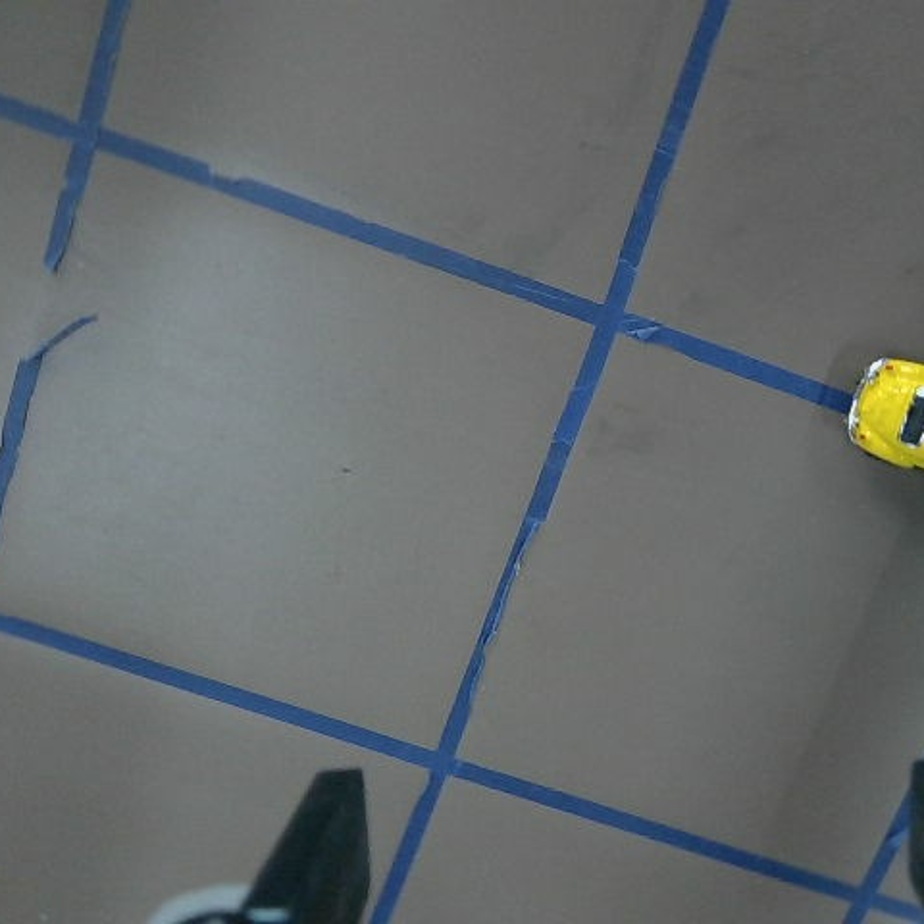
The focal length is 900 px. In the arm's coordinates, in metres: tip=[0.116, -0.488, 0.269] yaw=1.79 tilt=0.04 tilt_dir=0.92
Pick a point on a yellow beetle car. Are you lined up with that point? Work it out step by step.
Yellow beetle car: pixel (919, 418)
Going straight down, the gripper lands at: (578, 502)
Error right in the image: about 0.149 m
Error up in the image: about 0.042 m
Image right, in the arm's axes = (cos(yaw), sin(yaw)) = (cos(1.79), sin(1.79)) = (-0.217, 0.976)
Image up, in the arm's axes = (-sin(yaw), cos(yaw)) = (-0.976, -0.217)
Move = error right * image right + error up * image up = 0.149 * (-0.217, 0.976) + 0.042 * (-0.976, -0.217) = (-0.073, 0.136) m
Target = tip + move = (0.116, -0.488) + (-0.073, 0.136) = (0.043, -0.352) m
Distance to move = sqrt((-0.073)^2 + 0.136^2) = 0.154 m
Lined up (within 0.02 m)? 0.154 >= 0.02, so no
